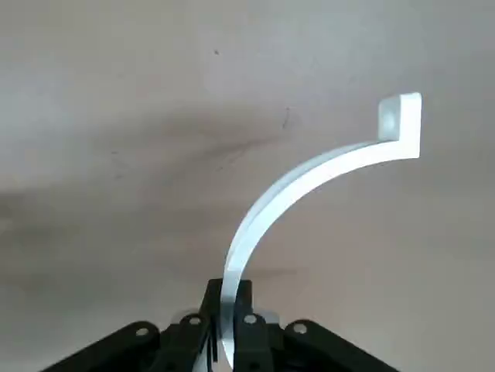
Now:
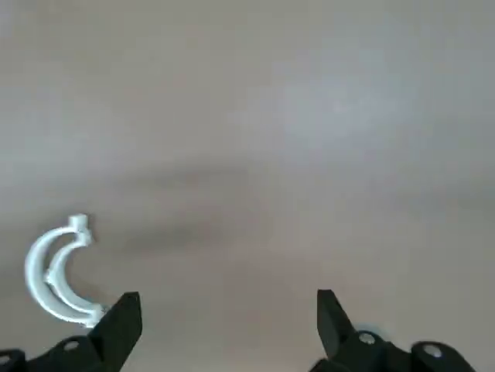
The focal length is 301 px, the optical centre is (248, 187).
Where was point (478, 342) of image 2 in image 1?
[482, 312]
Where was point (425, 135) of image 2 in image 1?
[433, 37]
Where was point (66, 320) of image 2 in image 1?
out of view
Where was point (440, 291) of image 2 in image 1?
[440, 256]
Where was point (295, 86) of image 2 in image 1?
out of view
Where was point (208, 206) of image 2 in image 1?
[124, 160]
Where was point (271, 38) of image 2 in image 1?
out of view
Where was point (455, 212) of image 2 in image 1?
[468, 153]
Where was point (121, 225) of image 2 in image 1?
[10, 192]
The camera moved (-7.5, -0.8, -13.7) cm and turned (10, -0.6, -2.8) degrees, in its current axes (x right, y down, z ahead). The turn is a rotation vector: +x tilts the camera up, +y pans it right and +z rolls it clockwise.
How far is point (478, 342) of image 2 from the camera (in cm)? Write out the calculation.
In image 1: (482, 312)
Lens distortion: small
Corrected for the turn = (482, 312) rotated by (-10, 0.6, 2.8) degrees = (502, 394)
Shift in y = 394 - 342 = 52 px
Pixels from centre = 394 - 187 = 207 px
Depth = (focal length * move down - pixels from centre * move ahead) / shift = (301 * (-0.8) - 207 * (-13.7)) / 52 = (-240.8 - (-2835.9)) / 52 = 2595.1 / 52 = 49.9 cm
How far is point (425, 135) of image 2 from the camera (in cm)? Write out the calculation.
In image 1: (433, 37)
Lens distortion: small
Corrected for the turn = (433, 37) rotated by (-10, 0.6, 2.8) degrees = (431, 106)
Shift in y = 106 - 135 = -29 px
Pixels from centre = 106 - 187 = -81 px
Depth = (focal length * move down - pixels from centre * move ahead) / shift = (301 * (-0.8) - (-81) * (-13.7)) / (-29) = (-240.8 - 1109.7) / (-29) = -1350.5 / (-29) = 46.6 cm
